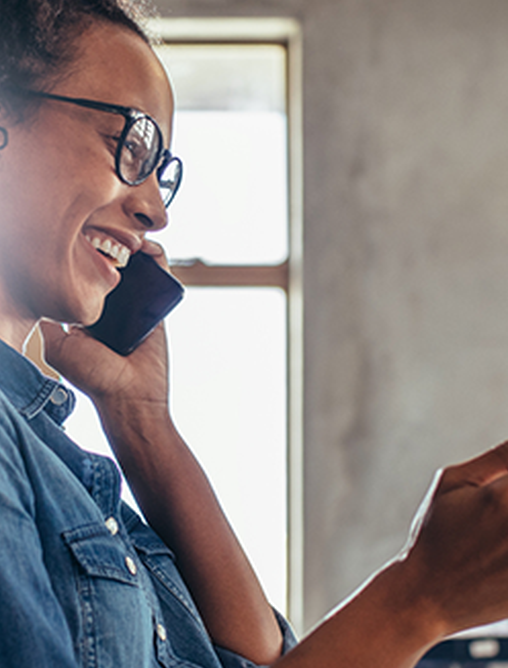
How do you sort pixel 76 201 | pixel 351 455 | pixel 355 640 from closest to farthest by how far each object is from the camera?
pixel 355 640 < pixel 76 201 < pixel 351 455

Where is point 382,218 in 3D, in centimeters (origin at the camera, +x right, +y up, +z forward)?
(38, 34, 325)

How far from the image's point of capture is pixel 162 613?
0.95 m

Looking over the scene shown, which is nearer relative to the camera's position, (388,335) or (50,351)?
(50,351)

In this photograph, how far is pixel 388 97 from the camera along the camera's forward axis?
10.8 feet

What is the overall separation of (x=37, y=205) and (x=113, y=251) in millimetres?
106

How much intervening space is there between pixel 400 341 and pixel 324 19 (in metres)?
1.00

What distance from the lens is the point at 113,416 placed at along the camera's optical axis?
46.2 inches

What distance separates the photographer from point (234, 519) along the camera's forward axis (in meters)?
3.22

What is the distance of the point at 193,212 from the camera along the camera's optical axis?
3.33 m

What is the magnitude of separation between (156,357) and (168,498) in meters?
0.19

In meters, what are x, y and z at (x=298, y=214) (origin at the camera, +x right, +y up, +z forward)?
(0.13, 0.36, 3.26)

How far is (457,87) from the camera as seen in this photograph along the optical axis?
10.9 feet

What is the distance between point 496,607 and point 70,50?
595mm

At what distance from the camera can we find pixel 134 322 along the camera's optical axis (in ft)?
4.04

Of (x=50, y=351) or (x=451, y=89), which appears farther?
(x=451, y=89)

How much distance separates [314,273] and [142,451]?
2.11 metres

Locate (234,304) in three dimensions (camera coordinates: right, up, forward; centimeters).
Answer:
(-6, 9, 331)

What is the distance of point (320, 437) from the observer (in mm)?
3159

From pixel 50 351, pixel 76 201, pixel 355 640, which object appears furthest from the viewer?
pixel 50 351

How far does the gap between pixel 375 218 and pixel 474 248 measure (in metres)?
0.31

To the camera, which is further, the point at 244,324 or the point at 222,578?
the point at 244,324

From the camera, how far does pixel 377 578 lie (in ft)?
2.24
